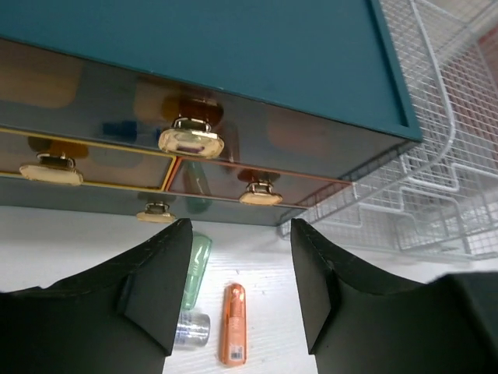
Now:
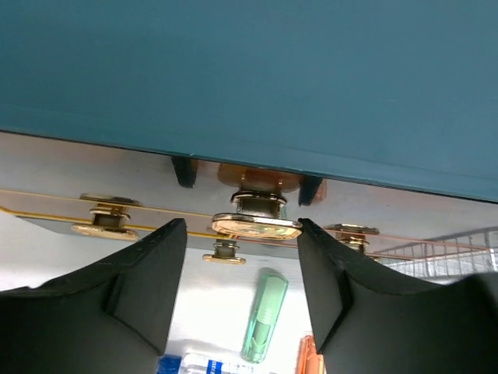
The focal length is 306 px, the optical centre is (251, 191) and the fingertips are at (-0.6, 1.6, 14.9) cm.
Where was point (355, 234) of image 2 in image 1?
[262, 176]
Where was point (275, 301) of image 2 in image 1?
[201, 256]
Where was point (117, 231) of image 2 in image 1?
[63, 170]
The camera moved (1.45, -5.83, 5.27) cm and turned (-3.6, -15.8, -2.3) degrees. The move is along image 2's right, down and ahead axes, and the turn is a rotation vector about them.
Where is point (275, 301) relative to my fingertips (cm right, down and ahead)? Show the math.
Match in image 1: (201, 256)
Lens distortion: small
Corrected for the turn = (201, 256) rotated by (3.6, 15.8, 2.3) degrees = (284, 235)
Disparity in y = 235 - 301 = -66 px
Pixels from centre = 235 - 191 = 44 px
Depth = (focal length * move down - pixels from centre * move ahead) / disparity = (306 * (-5.83) - 44 * 5.27) / (-66) = (-1783.98 - 231.88) / (-66) = -2015.86 / (-66) = 30.5 cm
Right of the camera = (x - centre x) * depth / focal length = (275 - 251) * 30.5 / 306 = 2.4 cm
Down from the camera = (y - centre y) * depth / focal length = (301 - 191) * 30.5 / 306 = 11.0 cm
Offset = (right, down, depth) - fingertips = (2.4, 11.0, 30.5) - (-0.6, 1.6, 14.9) = (3.0, 9.4, 15.6) cm
Between the fingers? no
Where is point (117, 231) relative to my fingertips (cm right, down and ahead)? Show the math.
Match in image 1: (63, 170)
Lens distortion: small
Corrected for the turn = (63, 170) rotated by (3.6, 15.8, 2.3) degrees = (165, 149)
Disparity in y = 149 - 231 = -82 px
Pixels from centre = 149 - 191 = -42 px
Depth = (focal length * move down - pixels from centre * move ahead) / disparity = (306 * (-5.83) - (-42) * 5.27) / (-82) = (-1783.98 - (-221.34)) / (-82) = -1562.64 / (-82) = 19.1 cm
Right of the camera = (x - centre x) * depth / focal length = (117 - 251) * 19.1 / 306 = -8.4 cm
Down from the camera = (y - centre y) * depth / focal length = (231 - 191) * 19.1 / 306 = 2.5 cm
Offset = (right, down, depth) - fingertips = (-8.4, 2.5, 19.1) - (-0.6, 1.6, 14.9) = (-7.8, 0.9, 4.2) cm
Between the fingers? no
